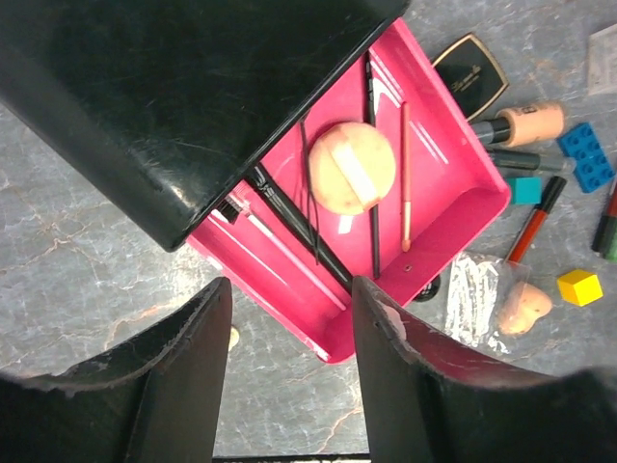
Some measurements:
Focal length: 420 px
(1) i need the depth for the spot at column 457, row 292
Answer in millimetres. Reply in plain English.
Solution: It's about 422 millimeters away.
(2) I'd like the distance from the camera to the spot at column 493, row 138. Answer in millimetres. Reply in plain English.
Solution: It's roughly 386 millimeters from the lens.
(3) Depth-wise, the spot at column 307, row 204 or the spot at column 571, row 141: which comes first? Reply in plain English.
Solution: The spot at column 307, row 204 sits closer.
(4) Is distance camera to the spot at column 464, row 71 smaller than 300 millimeters?
Solution: Nope.
(5) The spot at column 430, row 216 nearer to the lens than the spot at column 27, row 253?
Solution: Yep.
